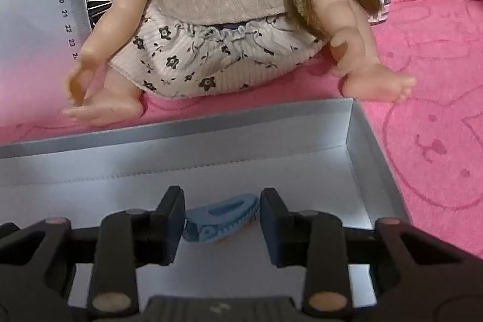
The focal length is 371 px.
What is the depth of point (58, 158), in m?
0.191
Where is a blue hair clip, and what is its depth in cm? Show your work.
Location: (221, 219)
Edges: (216, 202), (226, 235)
Span in the image = √((226 - 216)² + (235 - 202)²) = 34 px
Actual span ≈ 1.6 cm
Depth = focal length · actual span / span in the image = 371 · 1.6 / 34 = 17.5 cm
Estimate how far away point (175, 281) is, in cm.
15.2
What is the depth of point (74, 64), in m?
0.221
